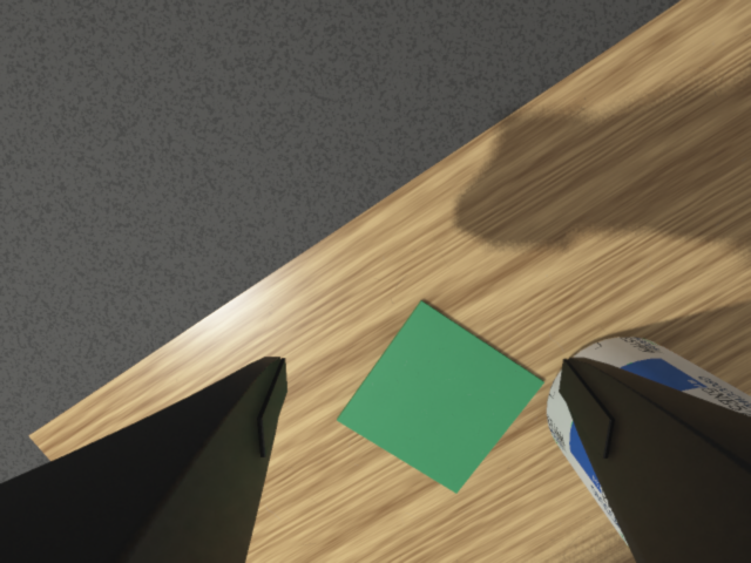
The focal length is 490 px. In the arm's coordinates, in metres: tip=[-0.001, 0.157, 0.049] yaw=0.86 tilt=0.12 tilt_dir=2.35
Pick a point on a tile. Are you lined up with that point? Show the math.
Tile: pixel (439, 398)
Spot straight below the gripper: (398, 277)
Error right in the image ≈ 0.020 m
Error up in the image ≈ -0.055 m
Image right, in the arm's axes = (cos(yaw), sin(yaw)) = (cos(0.86), sin(0.86)) = (0.652, 0.758)
Image up, in the arm's axes = (-sin(yaw), cos(yaw)) = (-0.758, 0.652)
Move = error right × image right + error up × image up = 0.020 × (0.652, 0.758) + (-0.055) × (-0.758, 0.652) = (0.055, -0.021) m
Target = tip + move = (-0.001, 0.157) + (0.055, -0.021) = (0.054, 0.136) m
Length of the move = √(0.055² + (-0.021)²) = 0.059 m
Lined up (within 0.02 m)? 0.059 ≥ 0.02, so no
